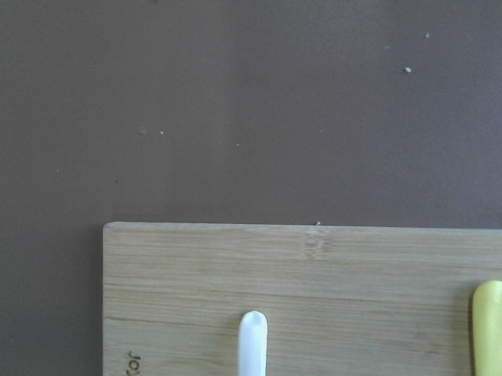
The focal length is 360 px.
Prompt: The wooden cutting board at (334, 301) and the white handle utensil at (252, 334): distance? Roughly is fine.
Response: About 52 mm.

